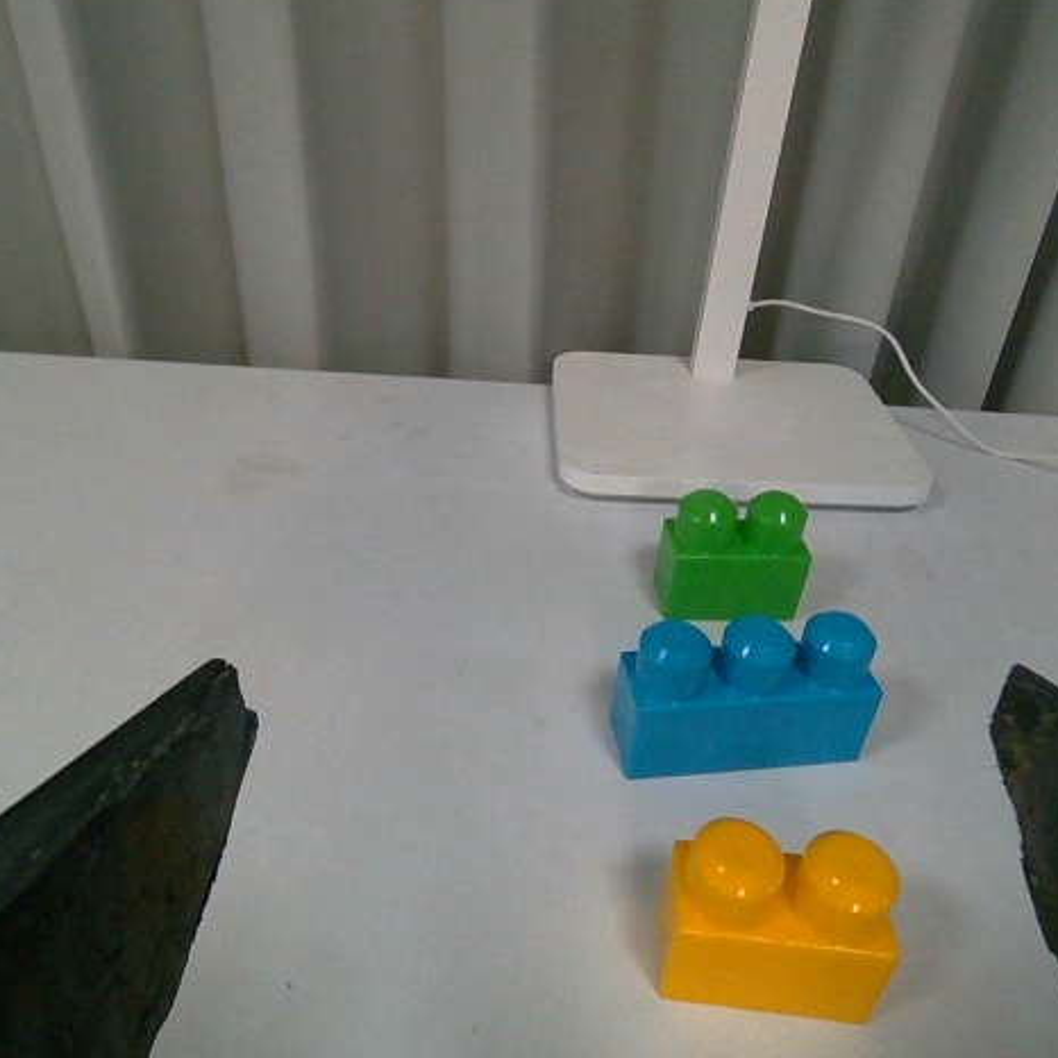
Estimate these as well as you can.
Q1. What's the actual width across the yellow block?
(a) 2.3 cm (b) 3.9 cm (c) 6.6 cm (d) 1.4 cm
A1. (c) 6.6 cm

